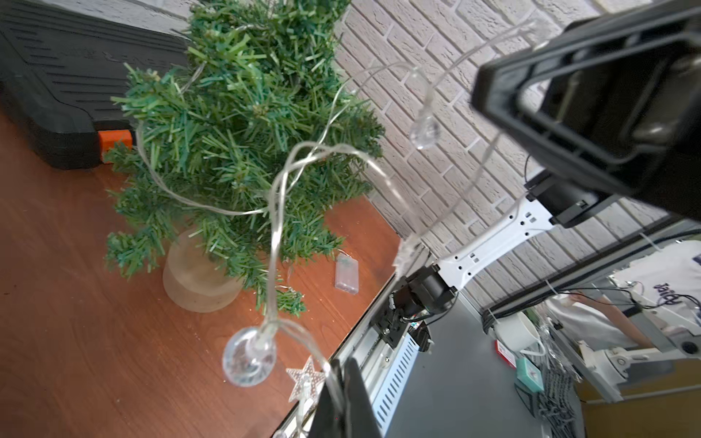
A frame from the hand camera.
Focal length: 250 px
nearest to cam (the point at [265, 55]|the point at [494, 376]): The point at [265, 55]
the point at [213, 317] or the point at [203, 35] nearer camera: The point at [203, 35]
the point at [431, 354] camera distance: 551 millimetres
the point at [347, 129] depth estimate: 185 millimetres
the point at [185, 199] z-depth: 190 millimetres
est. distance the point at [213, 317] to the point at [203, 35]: 310 millimetres
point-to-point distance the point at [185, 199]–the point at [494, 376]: 780 millimetres
